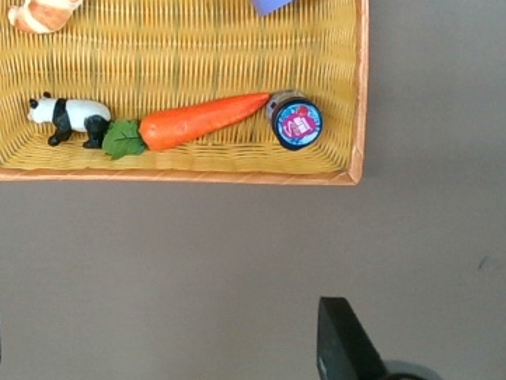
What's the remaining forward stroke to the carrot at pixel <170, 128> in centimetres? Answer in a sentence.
The fingertips would draw even with the carrot at pixel <170, 128> after a forward move of 42.2 centimeters.
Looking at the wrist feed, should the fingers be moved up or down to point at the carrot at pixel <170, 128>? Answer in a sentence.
In this camera frame, the fingers aim at the carrot at pixel <170, 128> once they move up.
